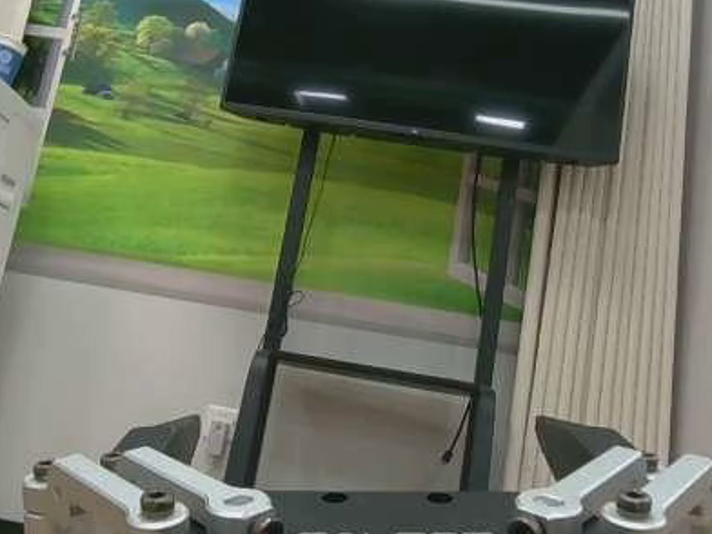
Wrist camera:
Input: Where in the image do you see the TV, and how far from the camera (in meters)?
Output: (429, 33), 1.76m
